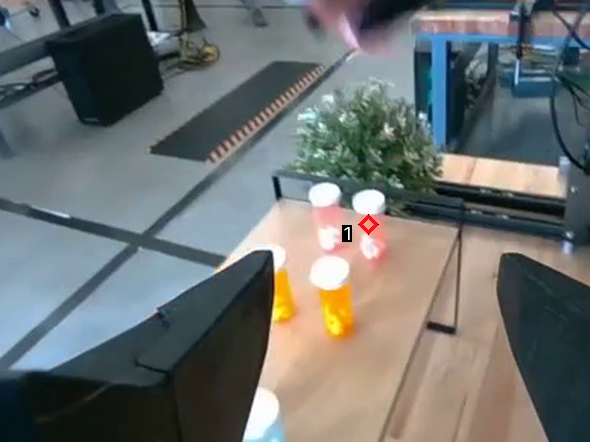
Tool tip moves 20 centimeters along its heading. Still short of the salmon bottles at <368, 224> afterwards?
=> Yes
